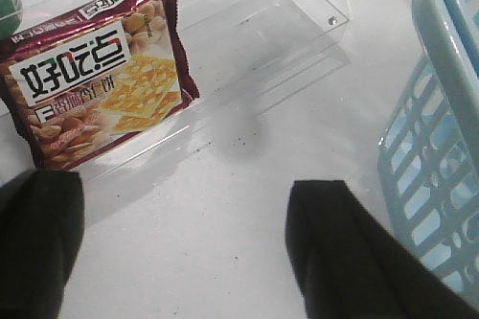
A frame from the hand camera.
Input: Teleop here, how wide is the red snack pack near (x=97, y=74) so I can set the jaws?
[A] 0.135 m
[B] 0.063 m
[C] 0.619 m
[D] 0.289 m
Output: [A]
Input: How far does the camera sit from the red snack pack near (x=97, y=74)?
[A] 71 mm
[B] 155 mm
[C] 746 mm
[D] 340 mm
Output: [D]
